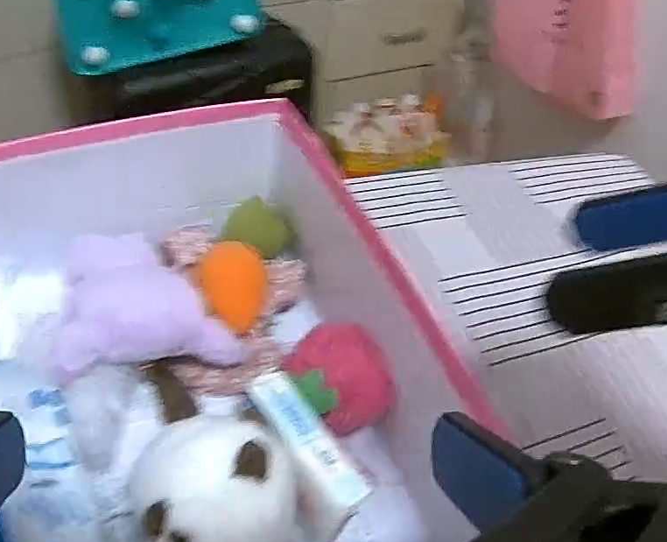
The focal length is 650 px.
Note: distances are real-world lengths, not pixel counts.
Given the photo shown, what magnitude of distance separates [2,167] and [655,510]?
0.35 metres

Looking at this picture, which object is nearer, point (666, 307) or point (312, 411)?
point (666, 307)

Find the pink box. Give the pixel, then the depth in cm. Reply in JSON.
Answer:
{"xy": [424, 322], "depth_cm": 27.4}

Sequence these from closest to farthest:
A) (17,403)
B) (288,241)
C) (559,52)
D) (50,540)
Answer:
(50,540) → (17,403) → (288,241) → (559,52)

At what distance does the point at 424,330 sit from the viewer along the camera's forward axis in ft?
0.90

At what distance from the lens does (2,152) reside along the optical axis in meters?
0.33

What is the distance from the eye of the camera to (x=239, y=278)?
35.1 cm

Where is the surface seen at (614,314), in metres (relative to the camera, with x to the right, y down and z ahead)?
(0.074, 0.011, 0.159)

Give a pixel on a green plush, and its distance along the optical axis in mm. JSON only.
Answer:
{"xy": [258, 226], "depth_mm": 405}

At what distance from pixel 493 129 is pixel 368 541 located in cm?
118.9

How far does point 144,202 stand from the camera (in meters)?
0.39

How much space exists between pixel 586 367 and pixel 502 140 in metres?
1.02

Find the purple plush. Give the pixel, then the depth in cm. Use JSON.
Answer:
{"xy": [127, 313], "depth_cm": 31.1}

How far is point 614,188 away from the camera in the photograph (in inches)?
22.10

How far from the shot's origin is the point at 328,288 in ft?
1.20

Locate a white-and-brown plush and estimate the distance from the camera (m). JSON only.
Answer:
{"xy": [214, 506], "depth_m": 0.239}

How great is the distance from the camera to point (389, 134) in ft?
4.47

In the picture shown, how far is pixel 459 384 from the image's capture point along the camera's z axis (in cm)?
25.5

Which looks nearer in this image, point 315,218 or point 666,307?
point 666,307

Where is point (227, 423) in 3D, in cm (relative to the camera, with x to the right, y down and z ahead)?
(-4.3, 6.4, 26.6)

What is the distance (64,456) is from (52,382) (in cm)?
3.9

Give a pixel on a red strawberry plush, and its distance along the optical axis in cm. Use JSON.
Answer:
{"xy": [346, 375], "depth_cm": 31.9}
